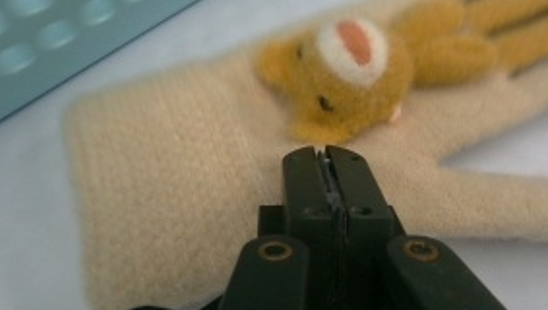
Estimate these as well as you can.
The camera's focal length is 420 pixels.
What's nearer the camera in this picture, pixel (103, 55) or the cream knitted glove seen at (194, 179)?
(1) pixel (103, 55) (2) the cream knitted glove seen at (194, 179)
2
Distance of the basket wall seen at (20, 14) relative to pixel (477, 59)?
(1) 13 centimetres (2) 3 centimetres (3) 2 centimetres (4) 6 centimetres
1
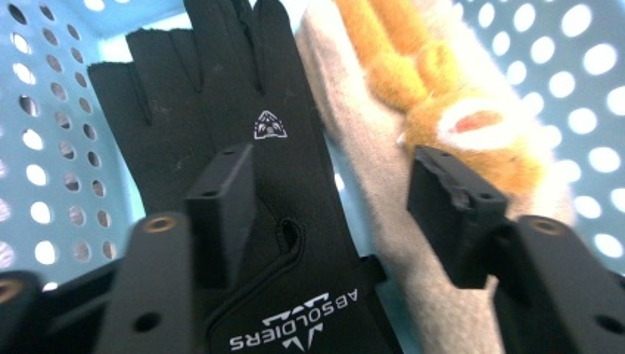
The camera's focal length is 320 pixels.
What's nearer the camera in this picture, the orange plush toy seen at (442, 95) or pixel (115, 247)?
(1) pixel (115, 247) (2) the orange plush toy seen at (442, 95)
2
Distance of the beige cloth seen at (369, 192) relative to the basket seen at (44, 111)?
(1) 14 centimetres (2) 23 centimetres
1
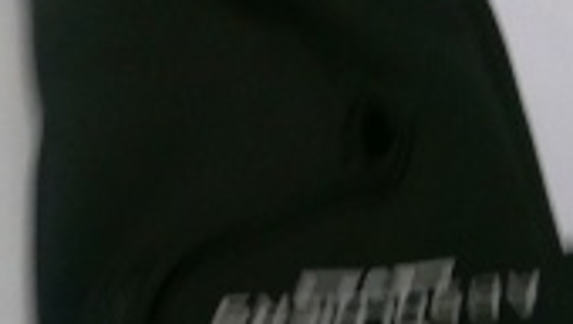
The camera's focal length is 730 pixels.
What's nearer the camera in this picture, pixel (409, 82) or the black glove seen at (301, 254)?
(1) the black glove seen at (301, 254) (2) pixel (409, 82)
1
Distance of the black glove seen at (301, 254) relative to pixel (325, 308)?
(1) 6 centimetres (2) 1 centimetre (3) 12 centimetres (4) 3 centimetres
2
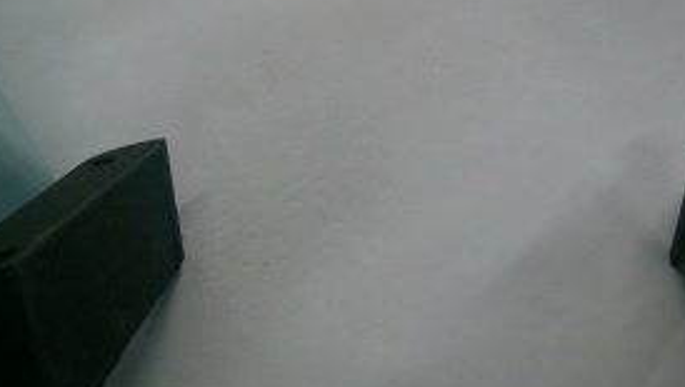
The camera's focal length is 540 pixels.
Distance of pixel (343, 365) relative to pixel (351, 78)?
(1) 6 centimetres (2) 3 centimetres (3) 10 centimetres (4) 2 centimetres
1
